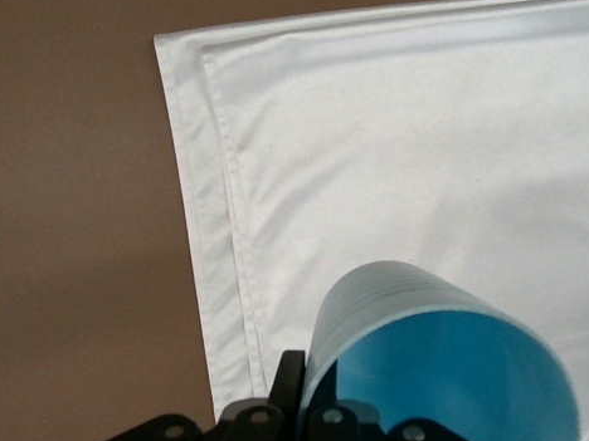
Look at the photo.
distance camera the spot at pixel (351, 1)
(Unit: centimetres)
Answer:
44.5cm
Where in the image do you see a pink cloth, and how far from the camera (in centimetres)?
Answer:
I don't see a pink cloth.
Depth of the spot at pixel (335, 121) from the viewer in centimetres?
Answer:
45.9cm
